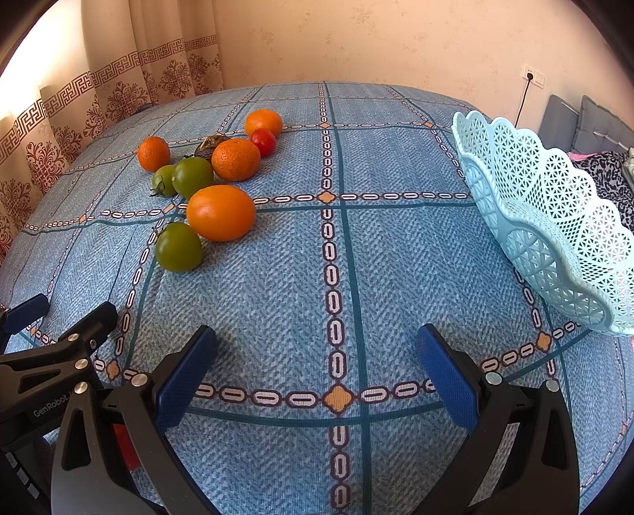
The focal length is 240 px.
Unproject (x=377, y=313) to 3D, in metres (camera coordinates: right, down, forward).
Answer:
(0.032, 0.027, 0.118)

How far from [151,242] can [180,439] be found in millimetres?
131

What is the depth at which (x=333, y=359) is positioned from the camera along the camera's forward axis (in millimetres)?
105

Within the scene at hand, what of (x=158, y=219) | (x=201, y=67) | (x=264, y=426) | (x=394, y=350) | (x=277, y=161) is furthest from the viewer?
(x=201, y=67)

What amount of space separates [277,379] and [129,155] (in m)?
0.34

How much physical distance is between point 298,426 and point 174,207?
174mm

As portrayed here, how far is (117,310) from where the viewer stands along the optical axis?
4.64 inches

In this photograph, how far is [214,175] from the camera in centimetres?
18.8

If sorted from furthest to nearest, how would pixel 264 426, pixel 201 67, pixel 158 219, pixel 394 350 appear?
1. pixel 201 67
2. pixel 158 219
3. pixel 394 350
4. pixel 264 426

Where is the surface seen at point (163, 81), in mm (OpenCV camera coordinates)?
(-483, -572, 510)

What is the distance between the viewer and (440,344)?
0.09 metres

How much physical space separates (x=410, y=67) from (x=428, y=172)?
1012 mm

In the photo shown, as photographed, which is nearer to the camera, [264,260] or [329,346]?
[329,346]

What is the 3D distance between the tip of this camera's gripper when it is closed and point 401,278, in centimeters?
5.5

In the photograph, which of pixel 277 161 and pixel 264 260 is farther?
pixel 277 161

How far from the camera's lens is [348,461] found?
7.6 centimetres

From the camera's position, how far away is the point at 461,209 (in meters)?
0.16

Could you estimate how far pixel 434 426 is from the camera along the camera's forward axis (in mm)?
81

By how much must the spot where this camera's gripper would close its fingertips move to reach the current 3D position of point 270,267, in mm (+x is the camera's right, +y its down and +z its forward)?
(-26, -32, 6)

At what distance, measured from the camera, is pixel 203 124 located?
27.0 centimetres

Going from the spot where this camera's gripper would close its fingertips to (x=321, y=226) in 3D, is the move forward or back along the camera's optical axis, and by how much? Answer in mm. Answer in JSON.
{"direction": "forward", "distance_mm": 25}

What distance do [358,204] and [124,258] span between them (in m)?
0.18

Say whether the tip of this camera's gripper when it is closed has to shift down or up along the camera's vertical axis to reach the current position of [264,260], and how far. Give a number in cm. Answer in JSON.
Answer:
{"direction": "up", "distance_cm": 3.6}

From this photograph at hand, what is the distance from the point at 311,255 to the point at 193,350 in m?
0.08

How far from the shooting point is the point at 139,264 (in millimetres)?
137

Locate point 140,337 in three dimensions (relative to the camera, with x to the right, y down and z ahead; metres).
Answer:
(-0.099, 0.044, 0.109)
